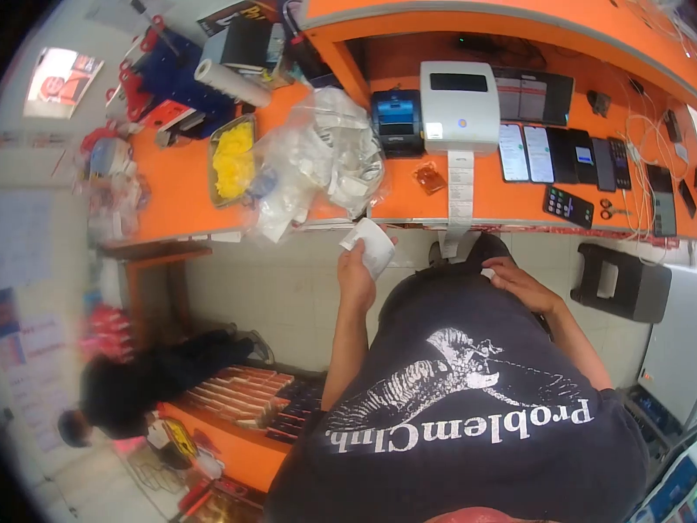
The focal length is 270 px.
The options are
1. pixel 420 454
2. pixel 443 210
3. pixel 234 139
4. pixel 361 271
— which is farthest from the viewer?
pixel 234 139

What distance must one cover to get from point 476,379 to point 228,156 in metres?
0.941

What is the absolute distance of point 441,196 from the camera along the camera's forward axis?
2.138ft

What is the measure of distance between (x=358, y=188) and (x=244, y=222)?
1.225ft

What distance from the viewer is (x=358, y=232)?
20.46 inches

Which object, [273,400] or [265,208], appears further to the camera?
[273,400]

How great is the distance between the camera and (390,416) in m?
0.211

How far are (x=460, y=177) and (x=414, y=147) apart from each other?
0.469ft

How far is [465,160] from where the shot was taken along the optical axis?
1.824ft

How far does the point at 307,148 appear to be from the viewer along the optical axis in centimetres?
61.0

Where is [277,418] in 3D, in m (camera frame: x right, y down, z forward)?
(-0.397, 0.829, 1.222)

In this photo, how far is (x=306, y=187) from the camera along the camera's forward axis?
0.678 meters

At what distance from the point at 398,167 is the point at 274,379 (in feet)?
4.815

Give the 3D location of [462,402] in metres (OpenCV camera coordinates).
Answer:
(0.098, 0.124, 0.195)

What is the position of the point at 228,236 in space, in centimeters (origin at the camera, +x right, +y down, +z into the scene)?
(-51.5, -10.9, 105.8)

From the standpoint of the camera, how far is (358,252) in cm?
48.8

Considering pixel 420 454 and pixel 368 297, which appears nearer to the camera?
pixel 420 454

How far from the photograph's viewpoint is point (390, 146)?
0.639m

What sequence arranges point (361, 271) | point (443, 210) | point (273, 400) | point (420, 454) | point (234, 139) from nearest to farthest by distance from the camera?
point (420, 454), point (361, 271), point (443, 210), point (234, 139), point (273, 400)

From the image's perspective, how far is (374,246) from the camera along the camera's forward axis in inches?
20.48

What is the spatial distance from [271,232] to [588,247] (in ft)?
4.930

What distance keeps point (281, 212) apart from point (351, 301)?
0.355 m
